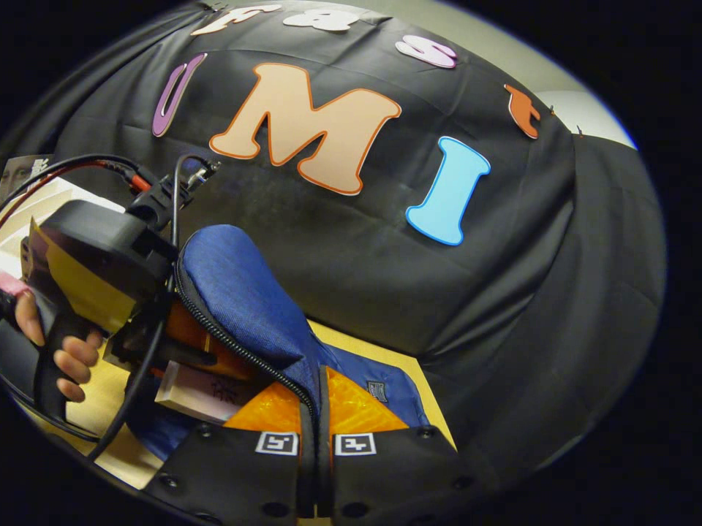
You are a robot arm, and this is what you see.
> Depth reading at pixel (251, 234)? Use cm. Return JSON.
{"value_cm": 51.4}
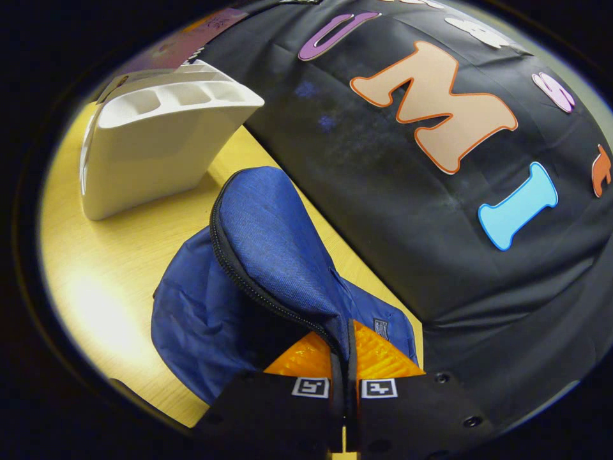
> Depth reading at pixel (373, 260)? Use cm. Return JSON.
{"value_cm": 56.5}
